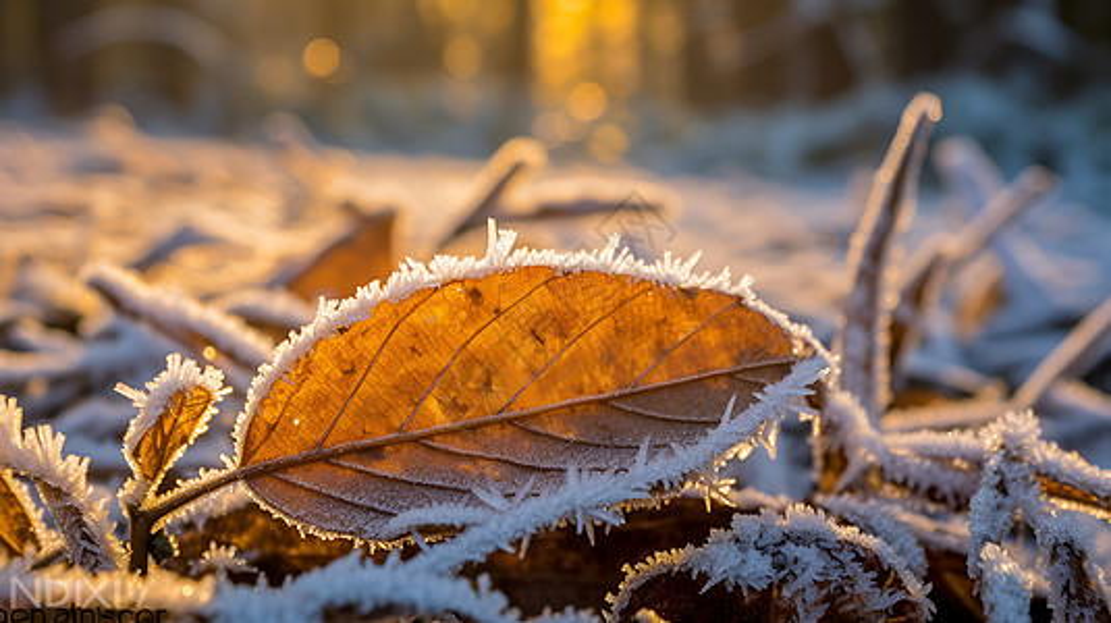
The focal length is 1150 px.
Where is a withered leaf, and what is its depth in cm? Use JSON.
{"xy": [499, 391], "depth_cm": 13.6}
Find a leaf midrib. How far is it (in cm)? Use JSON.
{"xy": [476, 422], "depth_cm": 13.6}
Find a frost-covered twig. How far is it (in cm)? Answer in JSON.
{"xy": [877, 260], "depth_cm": 18.8}
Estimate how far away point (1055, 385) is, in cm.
24.7
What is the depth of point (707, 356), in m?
0.138
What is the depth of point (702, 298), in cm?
13.6
